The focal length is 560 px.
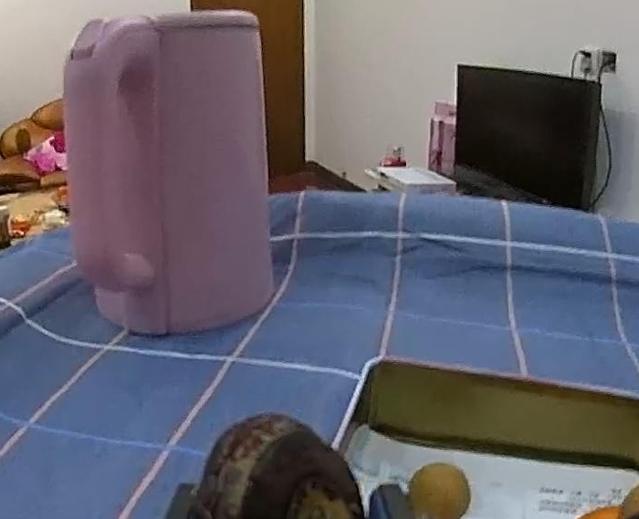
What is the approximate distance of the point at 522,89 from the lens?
1.785 metres

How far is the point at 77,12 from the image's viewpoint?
3619mm

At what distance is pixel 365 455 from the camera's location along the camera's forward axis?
24.6 cm

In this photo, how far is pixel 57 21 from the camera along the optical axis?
358.4 centimetres

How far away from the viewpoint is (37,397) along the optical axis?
0.286m

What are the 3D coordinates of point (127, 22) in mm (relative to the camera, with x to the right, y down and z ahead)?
(-103, -137, 280)

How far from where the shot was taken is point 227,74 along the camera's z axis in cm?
34.7

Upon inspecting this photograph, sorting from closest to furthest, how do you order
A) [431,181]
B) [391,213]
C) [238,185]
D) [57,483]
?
1. [57,483]
2. [238,185]
3. [391,213]
4. [431,181]

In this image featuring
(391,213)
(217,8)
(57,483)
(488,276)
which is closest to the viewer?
(57,483)

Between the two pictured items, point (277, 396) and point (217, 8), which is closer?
point (277, 396)

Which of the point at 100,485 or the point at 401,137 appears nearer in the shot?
the point at 100,485

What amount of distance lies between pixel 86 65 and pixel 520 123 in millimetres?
1807

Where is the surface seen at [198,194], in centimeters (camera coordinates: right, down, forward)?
(-7.7, -4.3, 35.4)

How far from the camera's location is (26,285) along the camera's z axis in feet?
1.263

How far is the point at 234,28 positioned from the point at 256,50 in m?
0.037

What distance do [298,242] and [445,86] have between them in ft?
7.680

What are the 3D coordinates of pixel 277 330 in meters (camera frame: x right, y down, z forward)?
(-0.029, 0.048, 0.375)

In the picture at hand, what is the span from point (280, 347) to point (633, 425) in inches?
8.52

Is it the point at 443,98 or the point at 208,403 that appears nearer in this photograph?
the point at 208,403

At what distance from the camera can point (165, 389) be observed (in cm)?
30.0

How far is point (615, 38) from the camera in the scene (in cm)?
151.2

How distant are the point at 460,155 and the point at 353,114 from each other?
5.376ft

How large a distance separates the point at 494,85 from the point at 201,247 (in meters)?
1.837
